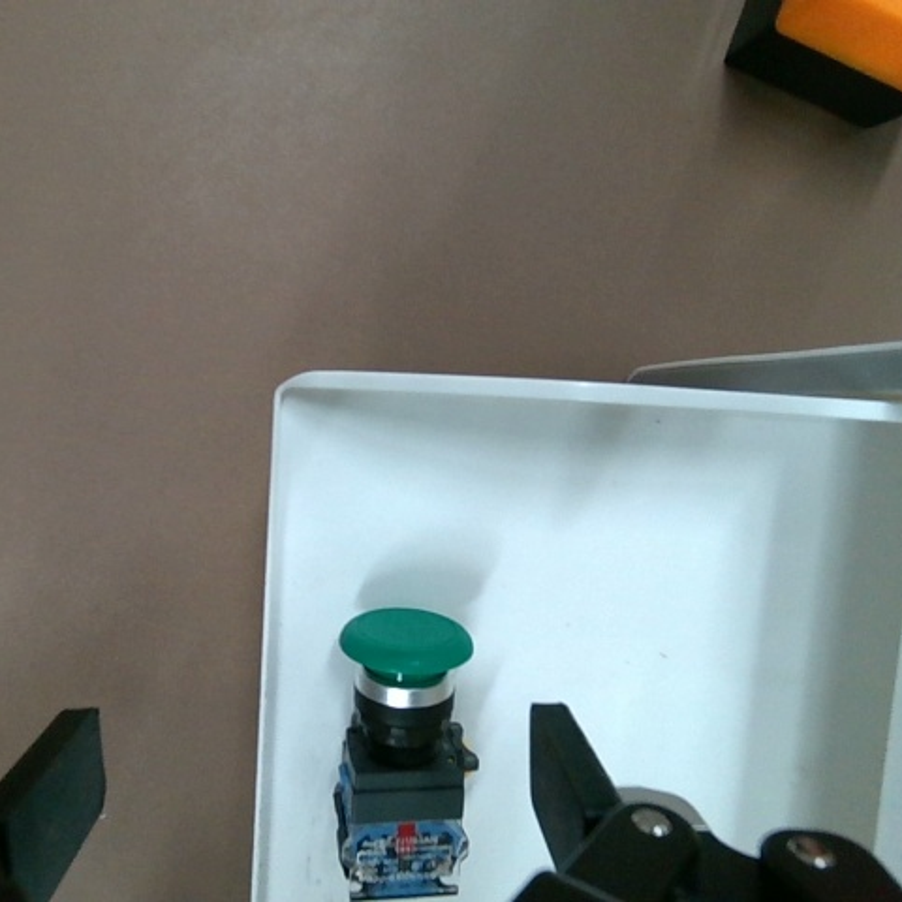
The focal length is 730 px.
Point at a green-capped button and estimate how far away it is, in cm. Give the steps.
Location: (406, 647)
Edges: (341, 646), (472, 646)
Span in the image = 472 − 341 = 131 px
Actual span ≈ 4.1 cm
Distance from the camera = focal length × actual span ÷ span in the image = 730 × 4.1 ÷ 131 = 22.8 cm
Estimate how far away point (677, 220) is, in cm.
31.2
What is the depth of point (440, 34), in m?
0.290
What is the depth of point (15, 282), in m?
0.280
